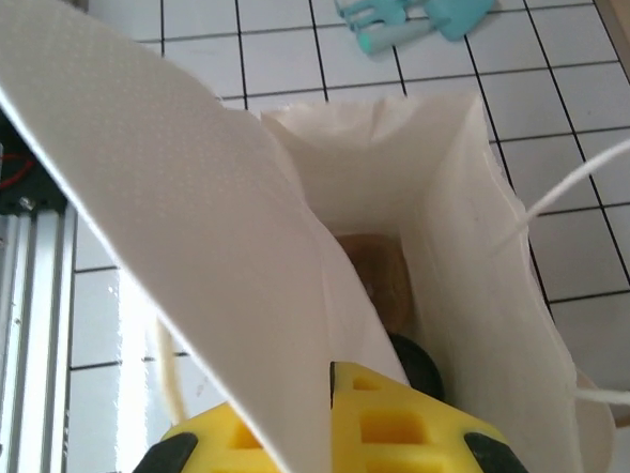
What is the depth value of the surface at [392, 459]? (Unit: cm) It's 5.7 centimeters away.
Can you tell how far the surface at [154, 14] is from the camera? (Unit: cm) Depth: 56.2 centimeters.
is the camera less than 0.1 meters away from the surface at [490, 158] No
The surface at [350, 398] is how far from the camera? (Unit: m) I'd say 0.074 meters.
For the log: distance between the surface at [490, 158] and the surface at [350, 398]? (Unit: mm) It's about 175 millimeters.
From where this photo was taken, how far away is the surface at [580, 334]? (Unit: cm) Depth: 44.1 centimeters.
